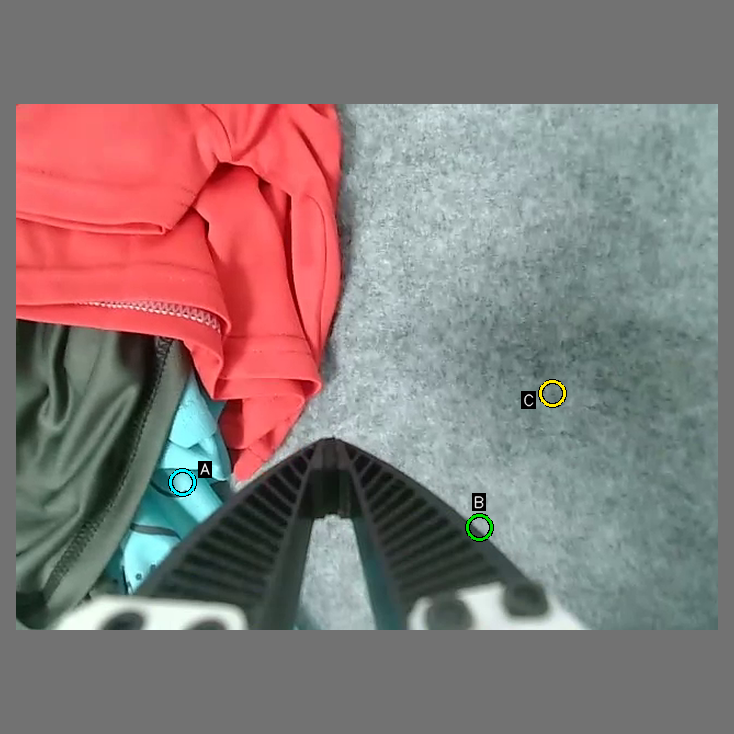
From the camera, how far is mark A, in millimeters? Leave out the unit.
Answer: 213
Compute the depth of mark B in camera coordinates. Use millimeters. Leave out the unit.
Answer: 209
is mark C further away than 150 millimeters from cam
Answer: Yes.
